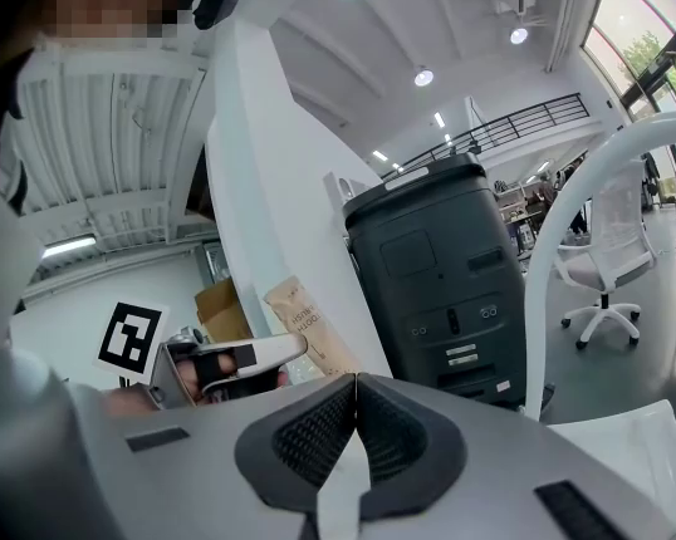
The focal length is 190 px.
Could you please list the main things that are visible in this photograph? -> The photograph shows a gripper, a paper packet, a large dark plastic object, a black-and-white square marker, a white office chair, a railing and ceiling lights.
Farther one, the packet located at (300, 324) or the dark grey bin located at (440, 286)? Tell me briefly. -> Looks like the dark grey bin.
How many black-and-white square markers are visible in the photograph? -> There is one black-and-white square marker visible.
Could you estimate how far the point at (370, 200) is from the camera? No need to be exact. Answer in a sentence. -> Its depth is about 53 cm.
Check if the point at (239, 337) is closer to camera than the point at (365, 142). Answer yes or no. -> yes
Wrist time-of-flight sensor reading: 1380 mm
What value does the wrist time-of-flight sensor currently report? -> It reports 1380 mm.
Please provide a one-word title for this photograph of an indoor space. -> Workshop
